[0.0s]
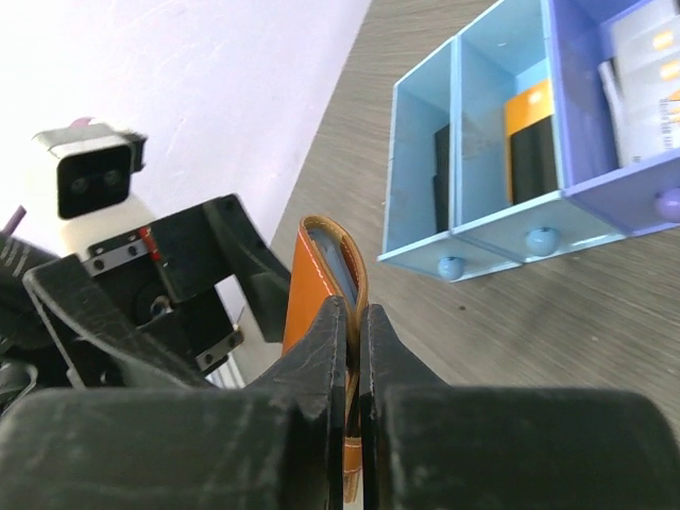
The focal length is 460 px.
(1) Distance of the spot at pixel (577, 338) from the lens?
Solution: 28 cm
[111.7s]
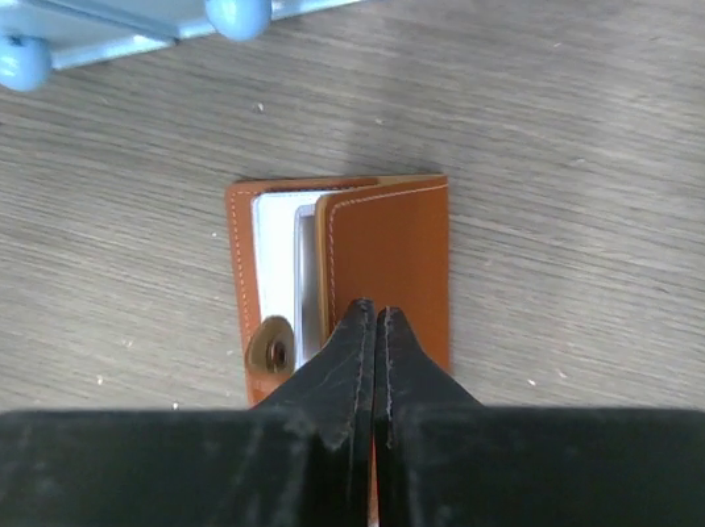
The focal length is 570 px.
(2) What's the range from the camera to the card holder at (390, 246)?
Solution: 17 cm
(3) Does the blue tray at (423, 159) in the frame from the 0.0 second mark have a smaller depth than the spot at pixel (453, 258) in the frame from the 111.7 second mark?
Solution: no
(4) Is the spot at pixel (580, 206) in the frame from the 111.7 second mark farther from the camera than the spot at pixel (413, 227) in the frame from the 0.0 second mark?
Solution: no
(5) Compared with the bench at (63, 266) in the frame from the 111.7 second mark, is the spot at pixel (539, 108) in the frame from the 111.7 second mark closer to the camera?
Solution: yes
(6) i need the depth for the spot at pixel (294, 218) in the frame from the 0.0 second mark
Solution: 67 cm
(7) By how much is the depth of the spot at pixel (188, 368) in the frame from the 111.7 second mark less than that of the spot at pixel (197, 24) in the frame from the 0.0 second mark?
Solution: 40 cm
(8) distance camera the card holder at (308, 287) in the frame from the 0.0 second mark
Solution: 17 cm
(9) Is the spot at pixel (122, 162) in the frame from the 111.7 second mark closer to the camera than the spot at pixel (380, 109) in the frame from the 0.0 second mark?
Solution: yes
